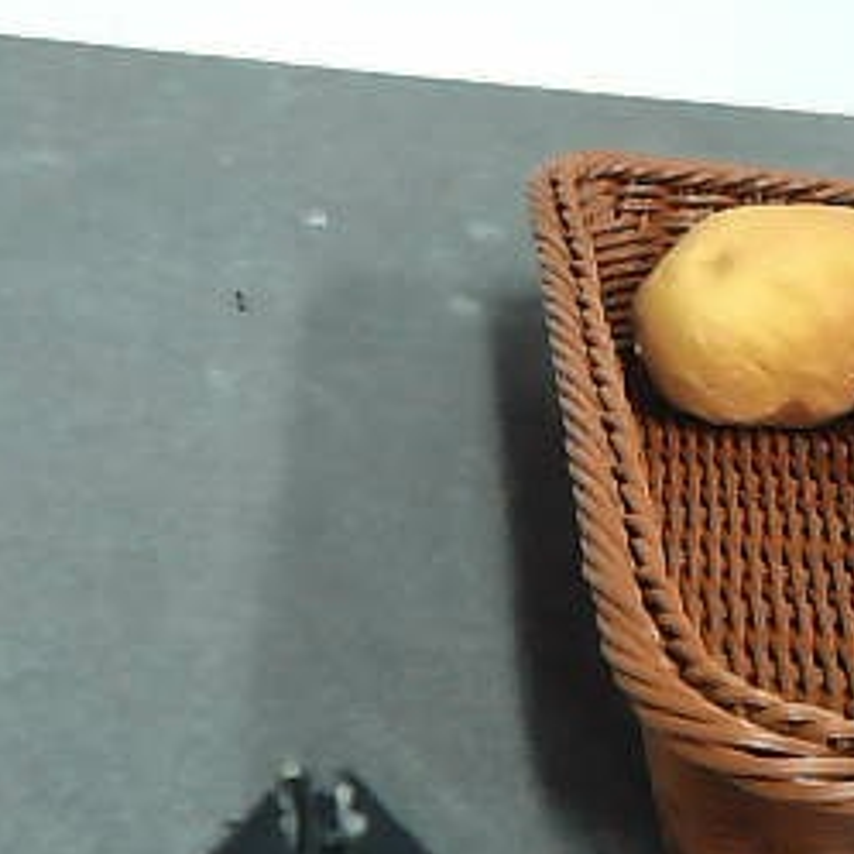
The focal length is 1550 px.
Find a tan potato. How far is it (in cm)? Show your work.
Pixel: (787, 317)
Endpoints: (799, 207), (799, 423)
Size in the image = 423 − 207 = 216 px
True size ≈ 5.8 cm
Depth = focal length × true size ÷ size in the image = 1550 × 5.8 ÷ 216 = 41.6 cm
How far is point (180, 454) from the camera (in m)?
0.40
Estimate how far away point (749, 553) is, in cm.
38.3
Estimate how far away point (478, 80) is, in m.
0.71
